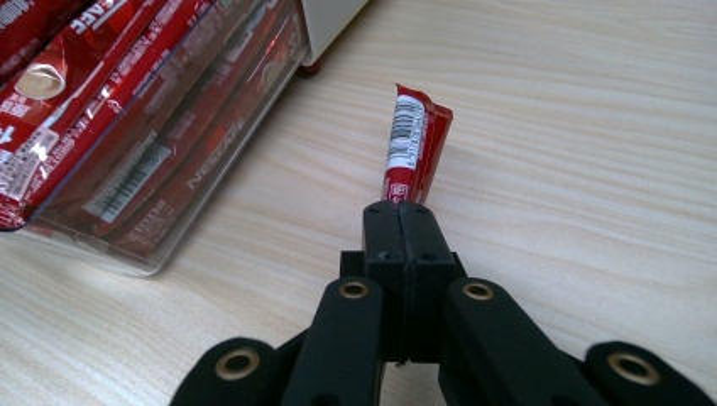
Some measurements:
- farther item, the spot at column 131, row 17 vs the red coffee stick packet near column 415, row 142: The spot at column 131, row 17.
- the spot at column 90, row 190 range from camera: 0.115 m.
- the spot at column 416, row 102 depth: 0.134 m.
